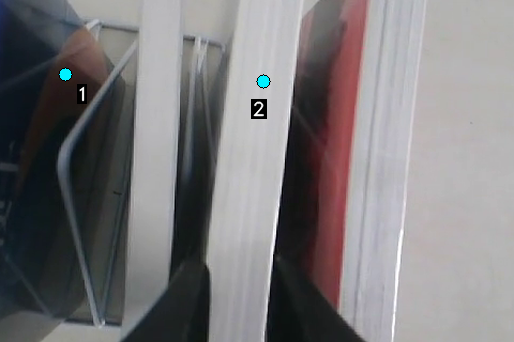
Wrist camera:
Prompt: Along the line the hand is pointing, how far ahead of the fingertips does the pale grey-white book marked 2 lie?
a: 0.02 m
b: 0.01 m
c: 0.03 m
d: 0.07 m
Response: c

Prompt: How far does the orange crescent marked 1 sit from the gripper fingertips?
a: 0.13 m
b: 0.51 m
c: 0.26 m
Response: a

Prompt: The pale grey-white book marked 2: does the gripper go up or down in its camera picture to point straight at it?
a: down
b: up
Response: b

